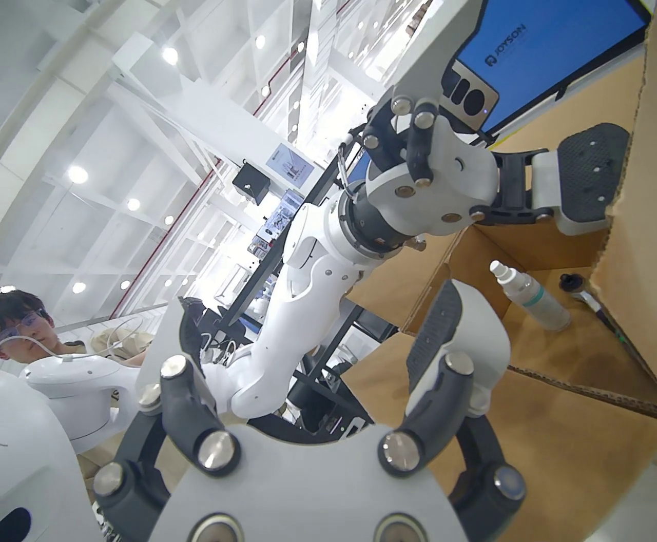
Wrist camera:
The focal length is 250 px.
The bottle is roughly 39mm across.
